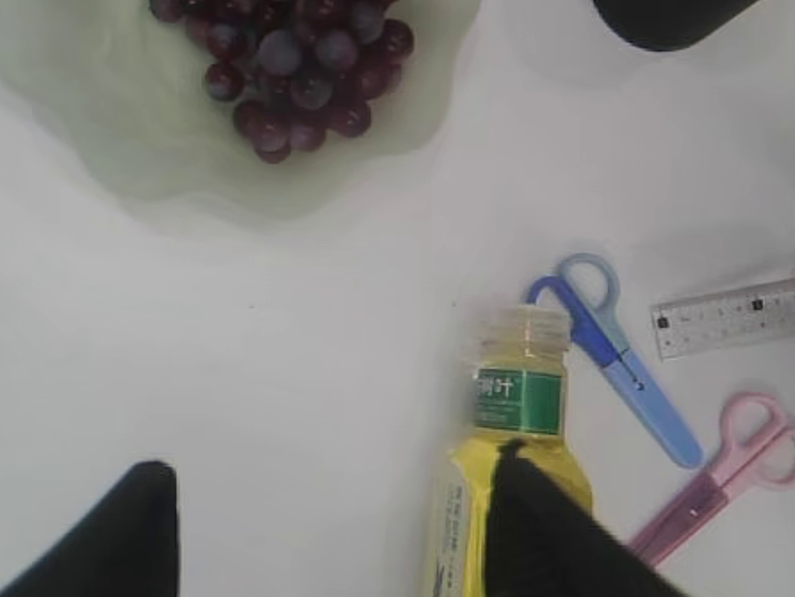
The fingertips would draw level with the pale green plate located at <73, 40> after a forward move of 0.323 meters.
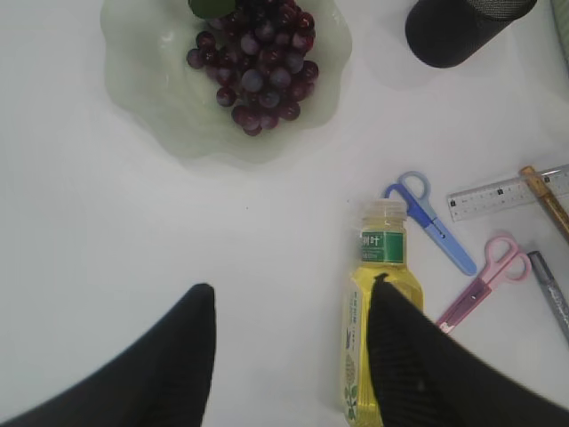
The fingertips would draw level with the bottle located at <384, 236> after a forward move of 0.257 meters.
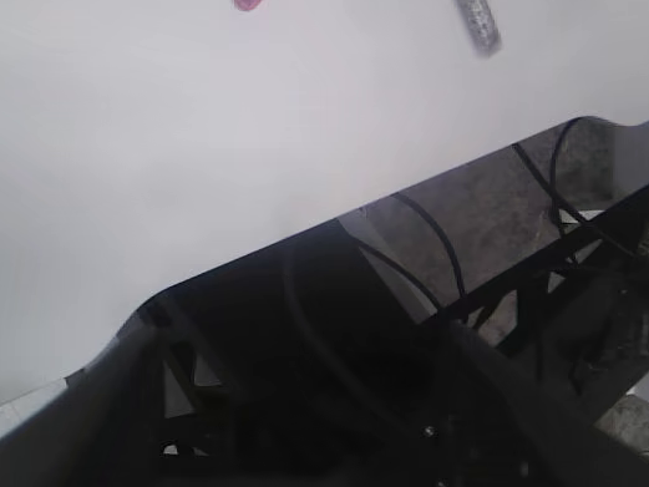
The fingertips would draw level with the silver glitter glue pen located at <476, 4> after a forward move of 0.297 meters.
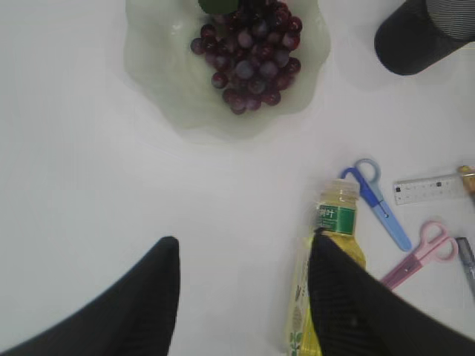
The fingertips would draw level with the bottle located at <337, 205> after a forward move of 0.253 meters.
